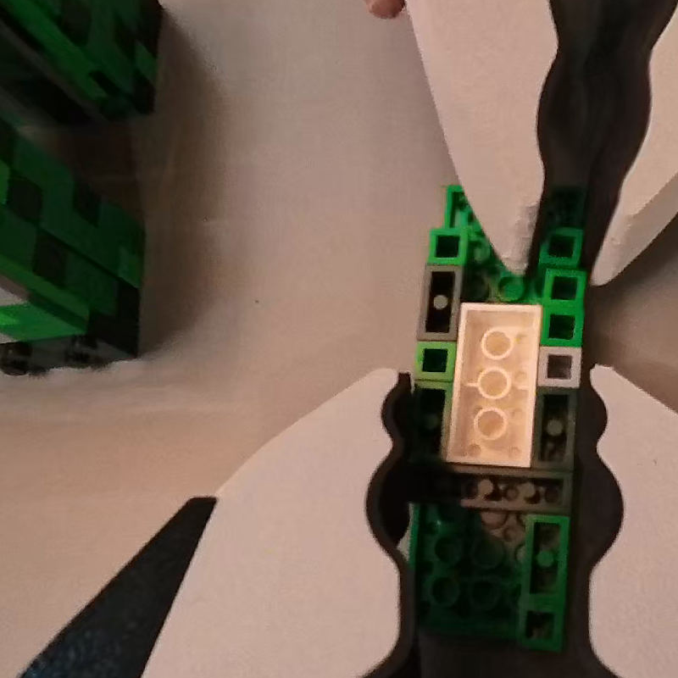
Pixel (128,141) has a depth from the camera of 0.20 m.
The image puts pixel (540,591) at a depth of 0.12 m.
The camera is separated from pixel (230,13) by 0.20 m.
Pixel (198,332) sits 0.17 m from the camera.
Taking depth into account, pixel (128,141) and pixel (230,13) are 0.04 m apart.
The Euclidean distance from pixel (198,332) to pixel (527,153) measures 0.09 m.
